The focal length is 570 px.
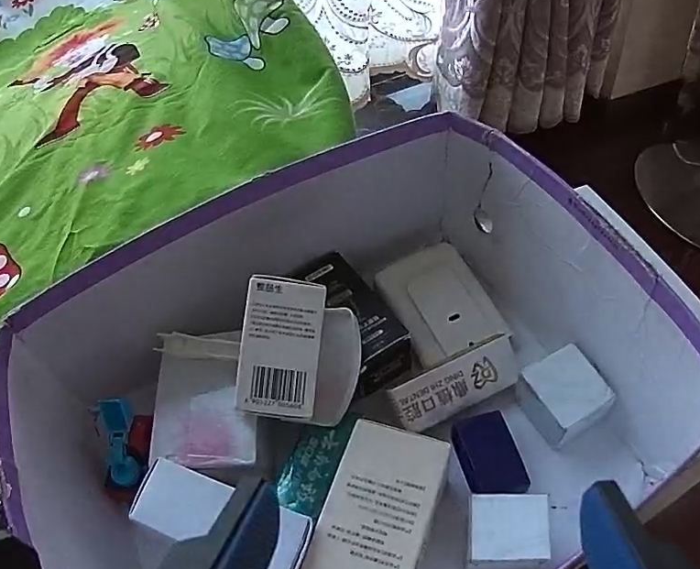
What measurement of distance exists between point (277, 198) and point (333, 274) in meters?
0.07

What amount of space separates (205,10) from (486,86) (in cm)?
72.6

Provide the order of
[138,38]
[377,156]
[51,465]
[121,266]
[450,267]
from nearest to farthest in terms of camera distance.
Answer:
1. [51,465]
2. [121,266]
3. [377,156]
4. [450,267]
5. [138,38]

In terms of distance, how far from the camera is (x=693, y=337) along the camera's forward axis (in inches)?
8.80

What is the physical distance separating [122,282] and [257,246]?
8.5cm

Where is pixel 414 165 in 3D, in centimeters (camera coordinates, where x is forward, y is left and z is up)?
(35.2, -4.0, 7.6)

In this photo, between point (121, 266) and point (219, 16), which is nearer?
point (121, 266)

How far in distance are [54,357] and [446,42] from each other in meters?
1.00

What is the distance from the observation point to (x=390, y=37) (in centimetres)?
113.4

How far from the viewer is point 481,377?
12.64 inches

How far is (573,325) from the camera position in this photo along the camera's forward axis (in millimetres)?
316

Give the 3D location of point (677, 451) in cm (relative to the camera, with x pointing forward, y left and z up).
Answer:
(25.3, -17.2, -8.7)

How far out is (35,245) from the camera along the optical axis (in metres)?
0.32

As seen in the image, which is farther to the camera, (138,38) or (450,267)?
(138,38)

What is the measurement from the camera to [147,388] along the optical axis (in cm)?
35.7

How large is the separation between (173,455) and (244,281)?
11.7 cm

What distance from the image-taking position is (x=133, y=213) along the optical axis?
32.2 cm

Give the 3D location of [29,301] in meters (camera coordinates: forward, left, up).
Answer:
(0.275, 0.177, -0.005)

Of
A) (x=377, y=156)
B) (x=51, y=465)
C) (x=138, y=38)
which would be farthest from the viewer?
(x=138, y=38)

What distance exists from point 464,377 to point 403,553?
118 millimetres

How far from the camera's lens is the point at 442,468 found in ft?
0.85

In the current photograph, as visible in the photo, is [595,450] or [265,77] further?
[265,77]

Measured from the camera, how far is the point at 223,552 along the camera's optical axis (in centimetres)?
8.7
